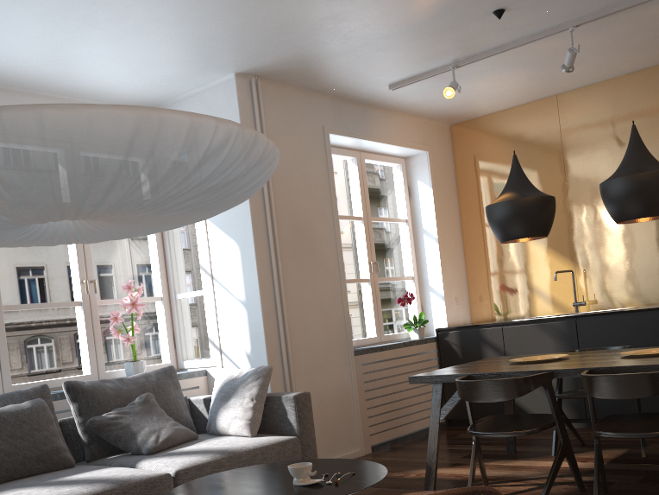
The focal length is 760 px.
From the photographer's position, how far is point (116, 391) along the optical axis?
14.8ft

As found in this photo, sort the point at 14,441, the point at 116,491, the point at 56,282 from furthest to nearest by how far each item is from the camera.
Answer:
the point at 56,282, the point at 14,441, the point at 116,491

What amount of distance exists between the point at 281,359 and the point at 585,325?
2.42m

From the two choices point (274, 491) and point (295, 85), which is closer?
point (274, 491)

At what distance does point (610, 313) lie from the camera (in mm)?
5802

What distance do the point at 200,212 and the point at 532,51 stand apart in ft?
12.5

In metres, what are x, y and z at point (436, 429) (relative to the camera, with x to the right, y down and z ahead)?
(0.63, 1.07, 4.41)

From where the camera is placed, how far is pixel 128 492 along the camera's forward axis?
3.45 meters

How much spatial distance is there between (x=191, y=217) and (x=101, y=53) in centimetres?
248

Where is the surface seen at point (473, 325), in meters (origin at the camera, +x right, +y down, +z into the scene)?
(1.24, 0.67, 6.52)

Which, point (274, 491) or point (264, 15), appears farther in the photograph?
point (264, 15)

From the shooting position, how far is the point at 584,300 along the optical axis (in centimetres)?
665

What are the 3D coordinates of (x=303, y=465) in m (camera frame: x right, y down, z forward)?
(-0.10, 0.81, 2.78)

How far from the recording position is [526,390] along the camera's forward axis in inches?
150

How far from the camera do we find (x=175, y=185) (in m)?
2.20

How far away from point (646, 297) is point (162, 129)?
5332 millimetres

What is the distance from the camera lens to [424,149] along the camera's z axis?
7.06 m

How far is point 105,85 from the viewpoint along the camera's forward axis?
5.24 meters

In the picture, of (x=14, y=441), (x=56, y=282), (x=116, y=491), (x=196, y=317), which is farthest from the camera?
(x=196, y=317)

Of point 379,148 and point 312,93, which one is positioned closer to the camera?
point 312,93

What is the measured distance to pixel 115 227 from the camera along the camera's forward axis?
2.62 metres

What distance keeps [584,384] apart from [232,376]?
2.11m

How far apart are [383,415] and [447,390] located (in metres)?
0.91
